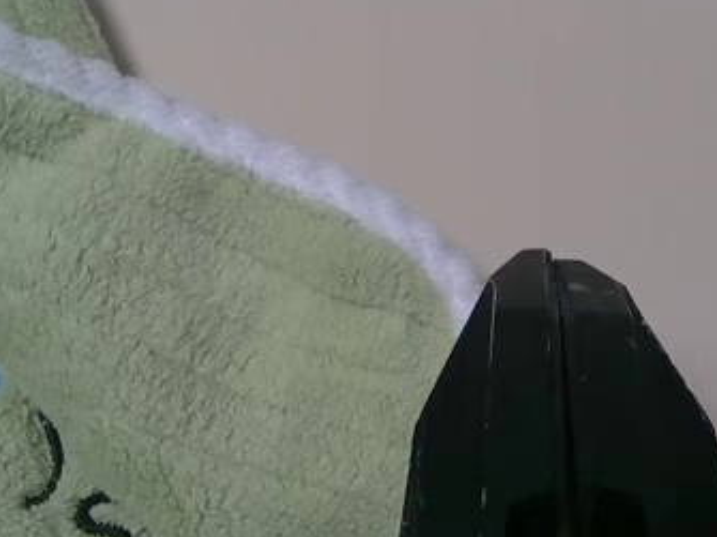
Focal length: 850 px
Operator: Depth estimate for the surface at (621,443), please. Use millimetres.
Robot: The depth is 83 millimetres.
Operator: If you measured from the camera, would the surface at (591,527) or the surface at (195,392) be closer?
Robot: Should be the surface at (591,527).
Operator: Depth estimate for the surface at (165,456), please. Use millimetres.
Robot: Roughly 143 millimetres from the viewpoint.
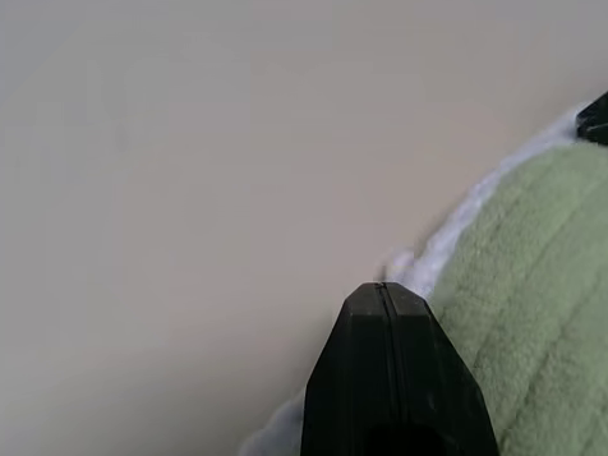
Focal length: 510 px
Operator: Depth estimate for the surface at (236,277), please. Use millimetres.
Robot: The depth is 160 millimetres.
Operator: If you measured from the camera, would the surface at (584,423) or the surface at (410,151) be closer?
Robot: Should be the surface at (584,423).
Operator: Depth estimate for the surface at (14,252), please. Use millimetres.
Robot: Roughly 171 millimetres from the viewpoint.
